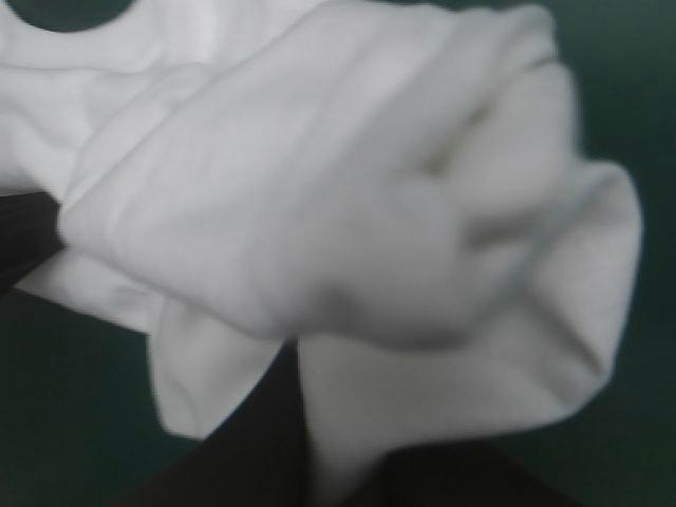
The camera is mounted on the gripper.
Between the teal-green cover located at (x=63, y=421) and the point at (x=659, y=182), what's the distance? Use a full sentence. The 3D distance between the teal-green cover located at (x=63, y=421) and the point at (x=659, y=182) comes to 31.7 cm.
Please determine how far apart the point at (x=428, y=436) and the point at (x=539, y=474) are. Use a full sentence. The distance from the point at (x=428, y=436) to the point at (x=539, y=474) is 10.1 cm.
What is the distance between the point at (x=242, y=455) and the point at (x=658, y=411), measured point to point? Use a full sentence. Going straight from the point at (x=242, y=455) to the point at (x=658, y=411) covers 11.6 cm.
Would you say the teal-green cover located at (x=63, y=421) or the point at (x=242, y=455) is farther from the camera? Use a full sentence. Of the teal-green cover located at (x=63, y=421) and the point at (x=242, y=455), the more remote from the camera is the teal-green cover located at (x=63, y=421).
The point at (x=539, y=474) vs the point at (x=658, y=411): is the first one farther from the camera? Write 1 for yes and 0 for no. 1
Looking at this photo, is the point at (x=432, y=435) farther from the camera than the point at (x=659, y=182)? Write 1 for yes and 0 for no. 0
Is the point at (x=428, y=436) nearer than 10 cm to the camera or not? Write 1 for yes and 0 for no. 1
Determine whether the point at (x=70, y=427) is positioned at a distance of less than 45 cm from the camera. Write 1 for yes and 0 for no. 1
